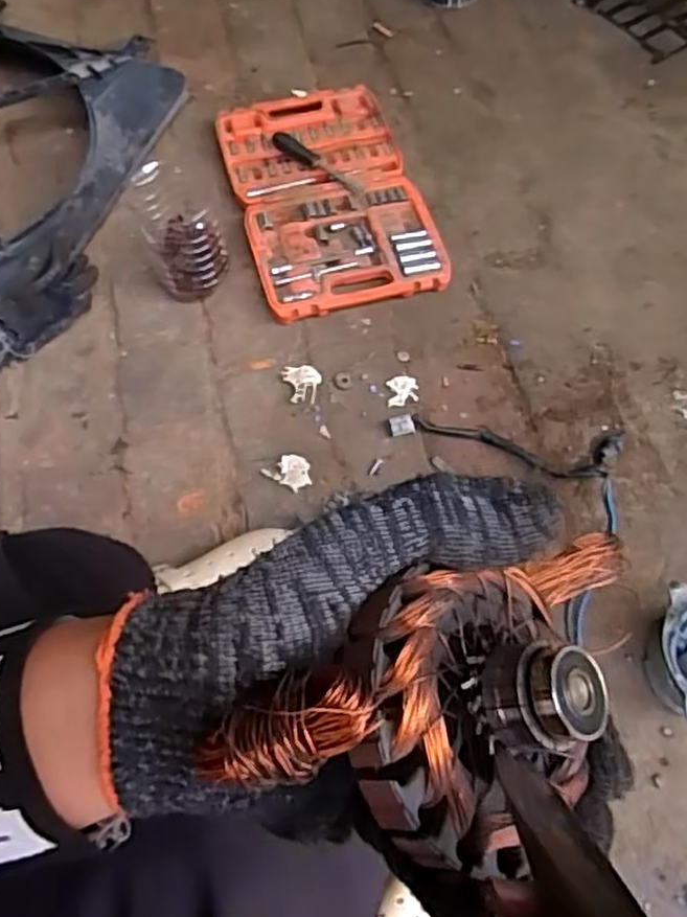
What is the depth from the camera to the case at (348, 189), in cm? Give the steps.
Edge pixels: (296, 94), (361, 305)
Real span across the line of sight ≈ 31.4 cm
Span in pixels = √((361 − 296)² + (305 − 94)²) = 221 px
Focal length ≈ 720 px
Distance = focal length × real span ÷ span in pixels = 720 × 31.4 ÷ 221 = 102.3 cm
